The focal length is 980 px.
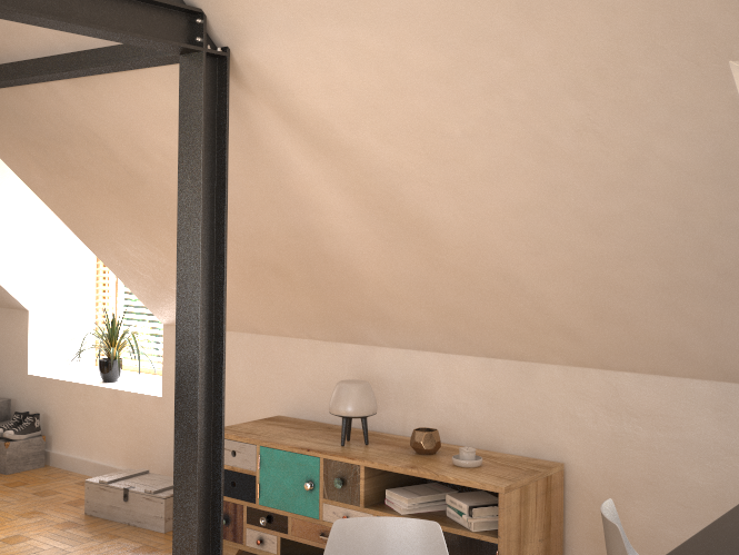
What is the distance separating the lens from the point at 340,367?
543 centimetres

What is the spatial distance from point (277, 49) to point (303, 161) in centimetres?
64

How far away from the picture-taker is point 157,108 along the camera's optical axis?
424 cm

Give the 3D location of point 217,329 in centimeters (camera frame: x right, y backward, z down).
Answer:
(-58, -376, 20)

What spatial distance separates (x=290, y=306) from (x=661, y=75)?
2.78 metres

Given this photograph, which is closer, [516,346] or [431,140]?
[431,140]

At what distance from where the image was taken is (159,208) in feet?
16.4

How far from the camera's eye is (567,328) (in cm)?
436

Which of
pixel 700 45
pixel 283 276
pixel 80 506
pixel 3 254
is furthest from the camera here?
pixel 3 254

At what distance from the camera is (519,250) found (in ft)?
13.2

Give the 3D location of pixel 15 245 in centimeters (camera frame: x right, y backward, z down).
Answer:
(-256, -702, -23)

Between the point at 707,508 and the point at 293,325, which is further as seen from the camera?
the point at 293,325

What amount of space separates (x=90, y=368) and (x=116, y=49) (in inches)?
158

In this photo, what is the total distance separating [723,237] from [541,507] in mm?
1595

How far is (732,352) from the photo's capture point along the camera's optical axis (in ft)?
13.1

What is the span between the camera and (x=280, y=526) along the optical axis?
16.2ft

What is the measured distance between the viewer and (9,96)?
15.4ft

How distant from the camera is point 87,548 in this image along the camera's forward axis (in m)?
5.22

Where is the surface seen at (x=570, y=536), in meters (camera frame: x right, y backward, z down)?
(0.93, -4.65, 1.19)

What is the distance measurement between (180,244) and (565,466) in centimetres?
213

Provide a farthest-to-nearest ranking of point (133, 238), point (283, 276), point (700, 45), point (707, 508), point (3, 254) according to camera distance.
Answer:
point (3, 254)
point (133, 238)
point (283, 276)
point (707, 508)
point (700, 45)

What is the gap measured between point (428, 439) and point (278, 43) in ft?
6.82

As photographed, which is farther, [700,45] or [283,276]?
[283,276]
